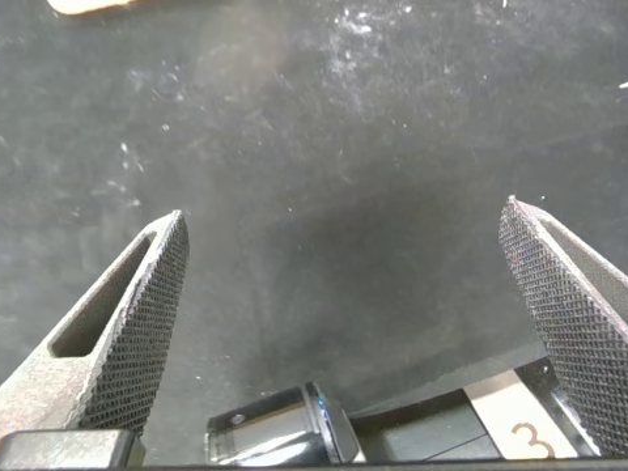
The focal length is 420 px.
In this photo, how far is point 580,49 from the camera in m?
0.43

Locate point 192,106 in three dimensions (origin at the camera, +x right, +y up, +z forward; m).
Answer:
(-0.113, 0.121, 0.394)

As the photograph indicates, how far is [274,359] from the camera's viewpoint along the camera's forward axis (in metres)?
0.32

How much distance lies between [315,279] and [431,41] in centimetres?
27.6

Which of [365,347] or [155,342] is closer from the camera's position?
[155,342]

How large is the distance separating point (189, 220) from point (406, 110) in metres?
0.22

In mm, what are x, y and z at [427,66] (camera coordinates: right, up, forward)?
(112, 168, 417)

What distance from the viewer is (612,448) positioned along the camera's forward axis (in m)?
0.08

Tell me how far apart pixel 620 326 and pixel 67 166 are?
1.333 feet

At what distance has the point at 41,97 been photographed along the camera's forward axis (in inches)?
15.60

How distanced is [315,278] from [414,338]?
0.09m

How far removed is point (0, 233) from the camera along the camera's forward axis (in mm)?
345

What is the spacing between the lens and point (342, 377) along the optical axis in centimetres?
31.6

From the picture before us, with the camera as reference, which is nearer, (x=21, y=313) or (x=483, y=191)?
(x=21, y=313)

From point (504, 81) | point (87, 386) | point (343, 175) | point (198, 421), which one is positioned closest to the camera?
point (87, 386)

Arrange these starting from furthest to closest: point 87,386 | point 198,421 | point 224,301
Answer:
point 224,301
point 198,421
point 87,386

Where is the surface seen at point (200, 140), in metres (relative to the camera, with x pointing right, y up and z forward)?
(-0.102, 0.086, 0.380)

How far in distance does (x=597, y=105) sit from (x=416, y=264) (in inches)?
9.78

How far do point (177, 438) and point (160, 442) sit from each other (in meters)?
0.01

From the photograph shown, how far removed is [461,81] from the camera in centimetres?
41.2

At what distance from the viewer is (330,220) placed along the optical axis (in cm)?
35.7

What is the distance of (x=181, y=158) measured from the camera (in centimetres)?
37.3

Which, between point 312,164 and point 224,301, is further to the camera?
point 312,164
